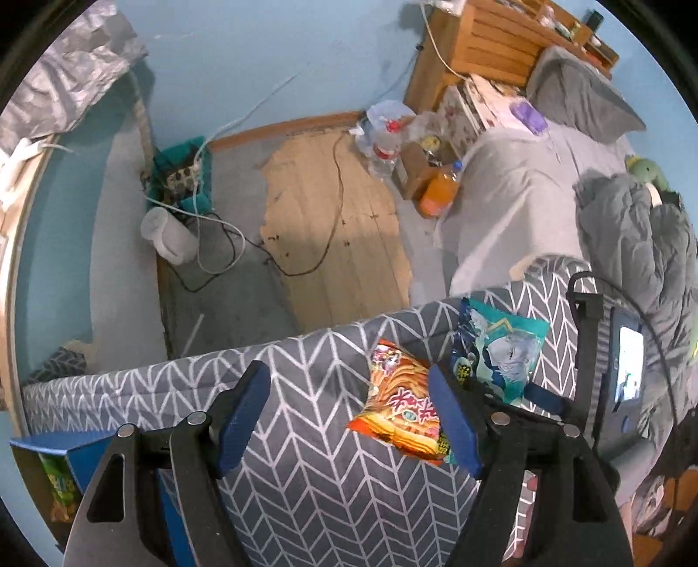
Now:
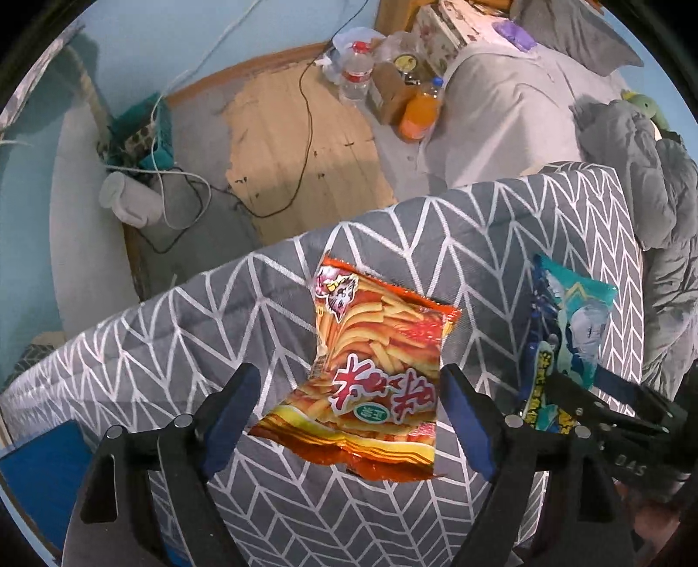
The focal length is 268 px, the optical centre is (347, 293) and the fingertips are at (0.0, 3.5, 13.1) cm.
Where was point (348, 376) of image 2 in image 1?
[399, 397]
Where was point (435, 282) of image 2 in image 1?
[440, 356]
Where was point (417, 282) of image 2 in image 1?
[429, 355]
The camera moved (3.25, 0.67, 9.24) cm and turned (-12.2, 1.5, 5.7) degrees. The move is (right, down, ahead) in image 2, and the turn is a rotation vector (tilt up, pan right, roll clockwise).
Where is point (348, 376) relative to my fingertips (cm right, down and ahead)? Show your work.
In image 1: (399, 397)
Lens distortion: too large to triangulate
Estimated depth ≈ 9.1 cm
Right of the camera = (x − centre x) × depth ÷ focal length = (348 − 347) × 9.1 ÷ 268 = 0.0 cm
Down from the camera = (y − centre y) × depth ÷ focal length = (376 − 293) × 9.1 ÷ 268 = 2.8 cm
Offset = (right, down, depth) − fingertips = (0.0, 2.8, 9.1) − (0.0, 3.5, 13.1) = (0.0, -0.7, -4.0) cm
Would the fingertips close on that exact spot? maybe
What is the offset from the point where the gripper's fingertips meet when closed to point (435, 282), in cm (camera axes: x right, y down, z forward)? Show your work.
In image 1: (440, 356)
Lens distortion: small
Without the rotation = (440, 356) rotated by (12.2, -1.5, -5.7) degrees = (433, 289)
Shift in y = 289 − 282 = 7 px, too small to triangulate
Estimated depth ≈ 14.1 cm
Right of the camera ≈ 4.9 cm
Down from the camera ≈ -0.6 cm
Offset = (right, down, depth) − fingertips = (4.9, -0.6, 14.1) − (0.0, 3.5, 13.1) = (4.9, -4.1, 1.0) cm
Would the fingertips close on that exact spot? no
